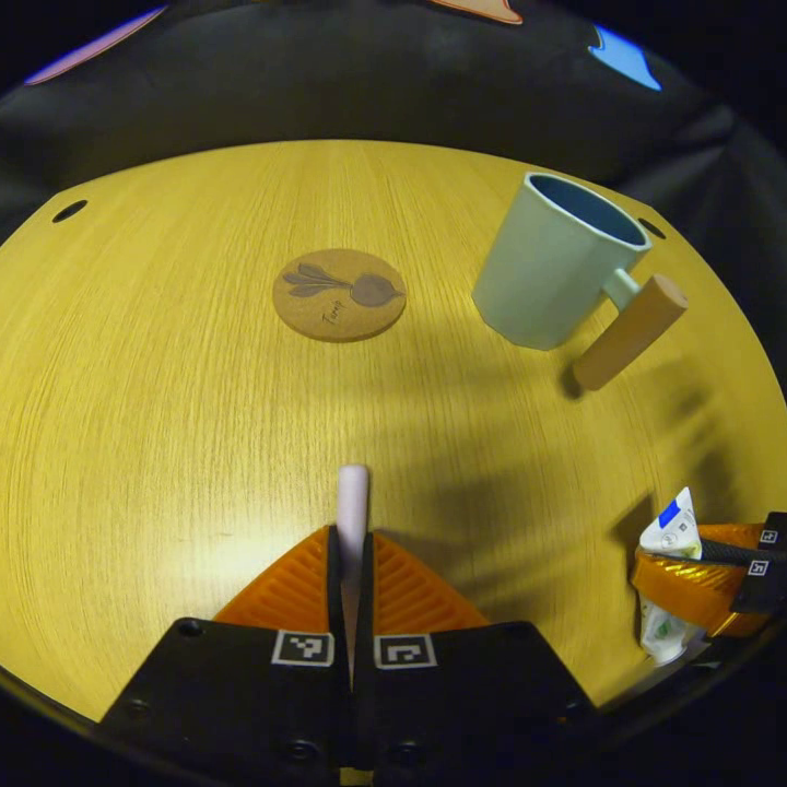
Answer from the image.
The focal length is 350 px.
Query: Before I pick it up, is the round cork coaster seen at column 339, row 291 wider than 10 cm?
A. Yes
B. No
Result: B. No
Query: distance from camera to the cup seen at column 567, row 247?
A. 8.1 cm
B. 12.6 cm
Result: B. 12.6 cm
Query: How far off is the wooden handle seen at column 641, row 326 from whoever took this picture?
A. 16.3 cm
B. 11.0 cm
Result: B. 11.0 cm
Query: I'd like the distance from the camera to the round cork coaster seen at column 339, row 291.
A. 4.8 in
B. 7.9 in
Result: B. 7.9 in
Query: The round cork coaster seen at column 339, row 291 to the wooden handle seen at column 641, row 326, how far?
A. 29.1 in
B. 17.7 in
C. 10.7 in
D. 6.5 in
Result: D. 6.5 in
